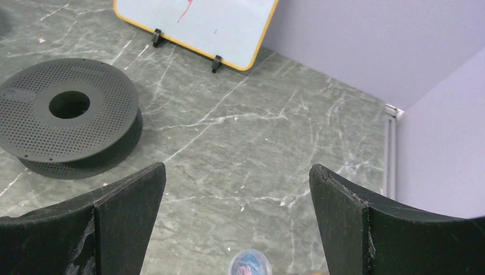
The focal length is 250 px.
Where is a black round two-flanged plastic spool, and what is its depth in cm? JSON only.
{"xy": [71, 121], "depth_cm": 36.9}
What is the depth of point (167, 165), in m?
0.438
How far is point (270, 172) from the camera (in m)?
0.477
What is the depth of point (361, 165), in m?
0.536
